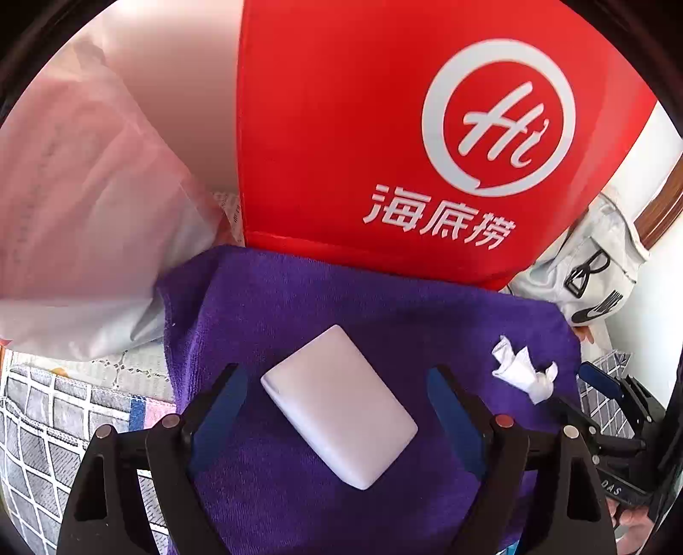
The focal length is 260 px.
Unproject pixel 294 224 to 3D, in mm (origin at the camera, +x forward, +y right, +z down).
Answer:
(141, -24, -40)

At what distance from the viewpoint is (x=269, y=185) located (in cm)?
11.7

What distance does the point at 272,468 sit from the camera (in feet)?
0.38

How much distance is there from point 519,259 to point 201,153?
0.27 meters

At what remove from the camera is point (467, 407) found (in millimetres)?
77

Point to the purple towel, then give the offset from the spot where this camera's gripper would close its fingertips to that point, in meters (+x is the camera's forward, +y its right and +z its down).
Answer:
(299, 308), offset (0.024, -0.022, -0.028)

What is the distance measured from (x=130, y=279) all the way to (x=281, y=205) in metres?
0.09

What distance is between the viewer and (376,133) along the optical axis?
9.1cm

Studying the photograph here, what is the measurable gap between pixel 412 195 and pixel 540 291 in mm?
209

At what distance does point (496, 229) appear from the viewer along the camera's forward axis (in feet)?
0.45

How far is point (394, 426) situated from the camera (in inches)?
4.97

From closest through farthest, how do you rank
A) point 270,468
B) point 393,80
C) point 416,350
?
point 393,80
point 270,468
point 416,350

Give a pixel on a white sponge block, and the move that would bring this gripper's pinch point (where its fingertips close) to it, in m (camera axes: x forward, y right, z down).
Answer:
(340, 410), offset (-0.009, 0.001, 0.021)

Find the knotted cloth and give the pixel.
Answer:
(523, 374)

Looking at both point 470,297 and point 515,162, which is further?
point 470,297

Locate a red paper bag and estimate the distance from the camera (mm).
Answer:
[406,141], 93 mm

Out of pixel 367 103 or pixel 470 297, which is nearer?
pixel 367 103

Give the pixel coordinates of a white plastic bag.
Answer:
(86, 214)

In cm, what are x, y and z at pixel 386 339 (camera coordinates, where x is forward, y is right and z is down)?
(17.5, 3.4, 2.9)

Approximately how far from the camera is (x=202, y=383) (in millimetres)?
115

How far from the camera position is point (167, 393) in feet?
0.44

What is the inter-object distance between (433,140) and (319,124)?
48 millimetres
